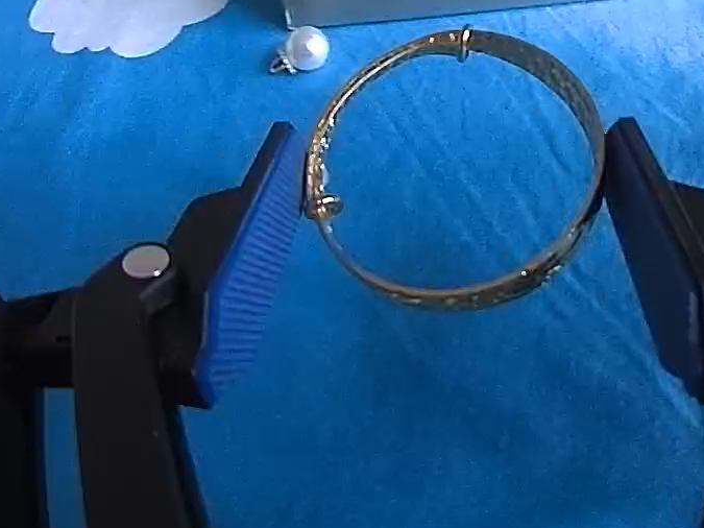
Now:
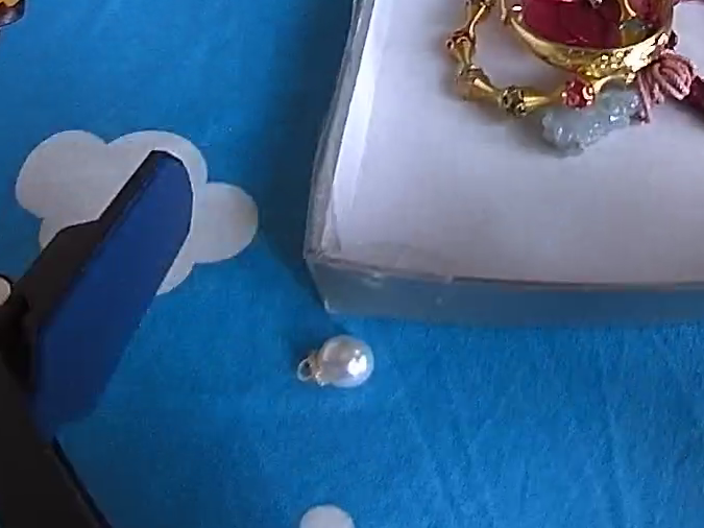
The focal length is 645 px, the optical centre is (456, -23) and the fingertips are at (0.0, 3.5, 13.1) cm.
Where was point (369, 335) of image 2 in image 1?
[323, 38]
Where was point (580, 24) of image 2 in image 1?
out of view
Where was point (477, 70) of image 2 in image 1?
out of view
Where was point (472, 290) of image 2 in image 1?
out of view
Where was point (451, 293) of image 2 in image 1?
out of view
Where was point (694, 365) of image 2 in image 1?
[588, 29]
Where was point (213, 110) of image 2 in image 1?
out of view
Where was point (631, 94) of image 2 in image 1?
out of view
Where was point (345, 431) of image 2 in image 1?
[312, 101]
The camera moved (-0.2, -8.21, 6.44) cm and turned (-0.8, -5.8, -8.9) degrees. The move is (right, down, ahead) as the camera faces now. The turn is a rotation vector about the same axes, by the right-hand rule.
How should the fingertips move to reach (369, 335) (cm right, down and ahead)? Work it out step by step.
Same point in image 1: (323, 38)
Lens distortion: too large to triangulate
Depth by eye ≈ 15.0 cm
Right of the camera ≈ -2.3 cm
Down from the camera ≈ 9.4 cm
From the fingertips = (right, down, depth) − fingertips = (-2.3, 9.4, 15.0) − (0.0, 3.5, 13.1) = (-2.3, 5.9, 1.9) cm
Between the fingers? no
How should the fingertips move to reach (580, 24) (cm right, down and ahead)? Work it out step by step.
Same point in image 1: out of view, so can't triangulate
Depth by eye ≈ 22.0 cm
Right of the camera = (x − centre x) × depth ÷ focal length = (580 − 456) × 22.0 ÷ 645 = 4.2 cm
Down from the camera = (y − centre y) × depth ÷ focal length = (24 − (-23)) × 22.0 ÷ 645 = 1.6 cm
From the fingertips = (right, down, depth) − fingertips = (4.2, 1.6, 22.0) − (0.0, 3.5, 13.1) = (4.2, -1.9, 8.9) cm
Between the fingers? no
